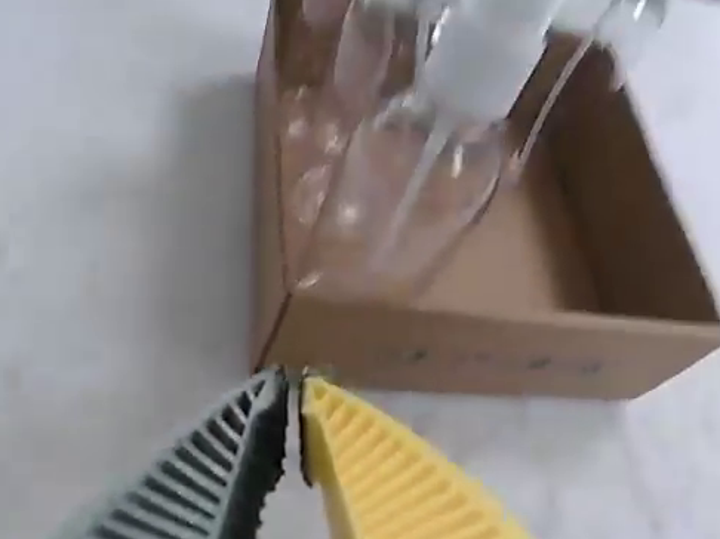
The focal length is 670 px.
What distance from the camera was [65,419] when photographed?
20.2 centimetres

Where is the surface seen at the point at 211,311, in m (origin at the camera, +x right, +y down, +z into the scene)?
(-0.053, 0.015, 0.236)

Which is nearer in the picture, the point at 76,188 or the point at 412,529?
the point at 412,529

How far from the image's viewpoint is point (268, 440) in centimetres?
11.0

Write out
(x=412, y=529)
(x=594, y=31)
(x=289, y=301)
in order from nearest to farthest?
1. (x=412, y=529)
2. (x=289, y=301)
3. (x=594, y=31)

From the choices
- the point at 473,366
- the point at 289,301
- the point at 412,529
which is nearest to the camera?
the point at 412,529

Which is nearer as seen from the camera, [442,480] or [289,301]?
[442,480]

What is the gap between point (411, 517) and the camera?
0.093m

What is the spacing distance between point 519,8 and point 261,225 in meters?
0.131

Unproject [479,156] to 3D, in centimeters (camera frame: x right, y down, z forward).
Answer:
(3.1, -3.0, 17.4)

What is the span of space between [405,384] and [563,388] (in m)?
0.062

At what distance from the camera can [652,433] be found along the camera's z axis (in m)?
0.266

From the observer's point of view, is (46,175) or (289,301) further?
(46,175)

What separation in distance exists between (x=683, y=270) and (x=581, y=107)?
10.4 centimetres

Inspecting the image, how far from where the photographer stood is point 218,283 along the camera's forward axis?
24.4cm

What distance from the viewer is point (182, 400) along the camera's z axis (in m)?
0.216

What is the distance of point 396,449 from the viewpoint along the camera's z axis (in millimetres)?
106

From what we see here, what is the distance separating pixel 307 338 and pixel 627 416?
138 millimetres

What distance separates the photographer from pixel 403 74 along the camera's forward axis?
0.218 meters

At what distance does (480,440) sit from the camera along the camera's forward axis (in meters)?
0.241

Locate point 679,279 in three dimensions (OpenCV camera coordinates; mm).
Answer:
(120, 3, 255)

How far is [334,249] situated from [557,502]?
0.397 ft

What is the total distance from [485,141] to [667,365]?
0.127 meters
